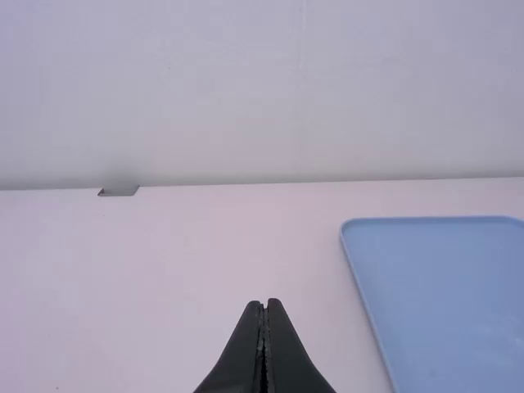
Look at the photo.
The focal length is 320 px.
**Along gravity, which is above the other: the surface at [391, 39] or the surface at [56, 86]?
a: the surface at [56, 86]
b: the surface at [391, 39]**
b

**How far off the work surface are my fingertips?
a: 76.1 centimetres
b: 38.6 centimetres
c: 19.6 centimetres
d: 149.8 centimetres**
c

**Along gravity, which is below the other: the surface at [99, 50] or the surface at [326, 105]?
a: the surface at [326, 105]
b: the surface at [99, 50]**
a

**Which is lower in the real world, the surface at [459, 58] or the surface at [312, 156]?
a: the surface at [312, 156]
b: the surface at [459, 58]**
a

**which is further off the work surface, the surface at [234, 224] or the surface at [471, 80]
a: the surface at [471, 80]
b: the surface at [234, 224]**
a

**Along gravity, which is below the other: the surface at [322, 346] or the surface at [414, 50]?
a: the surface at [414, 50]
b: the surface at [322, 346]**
b

